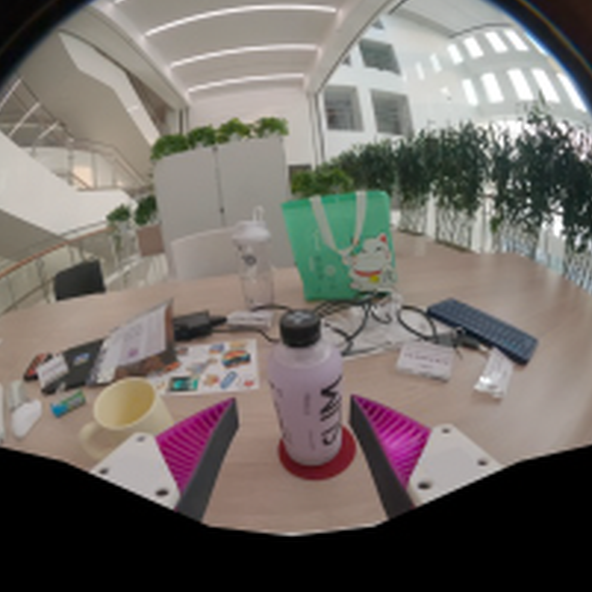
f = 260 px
The depth at the red coaster located at 316,472 is 23cm.
The vector from the red coaster located at 316,472 to the surface at 278,228 has a length of 282cm.
From where the picture was taken, the surface at 204,390 is about 37cm away.
The distance from the camera to the surface at 457,225 is 256cm.
The distance between the camera and the surface at 216,89 comes out to 591cm.
In camera coordinates, the surface at 201,104 has a depth of 605cm.
